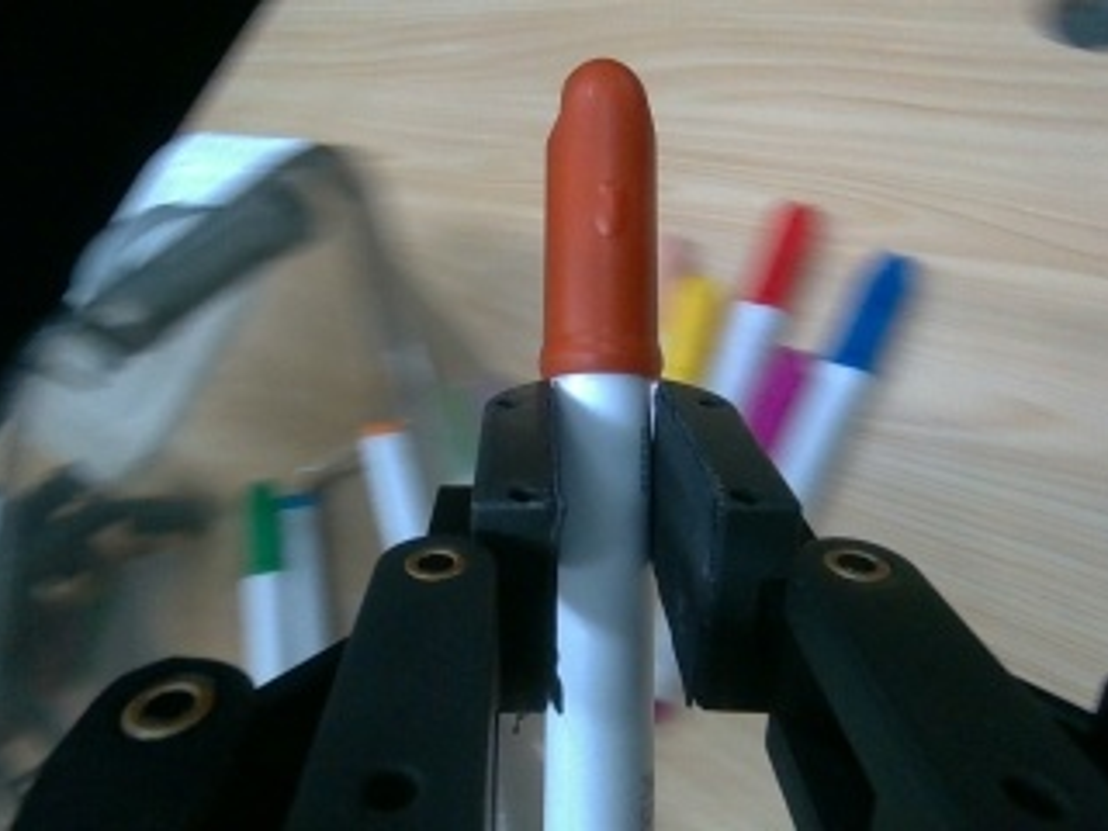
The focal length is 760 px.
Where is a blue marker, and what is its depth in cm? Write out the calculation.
Location: (843, 372)
Opposite edges: (810, 364), (864, 387)
Span in pixels = √((864 - 810)² + (387 - 364)²) = 59 px
Actual span ≈ 1.9 cm
Distance = focal length · actual span / span in pixels = 760 · 1.9 / 59 = 24.5 cm
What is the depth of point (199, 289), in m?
0.275
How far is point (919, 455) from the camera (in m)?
0.242
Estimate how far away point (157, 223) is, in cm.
47.2
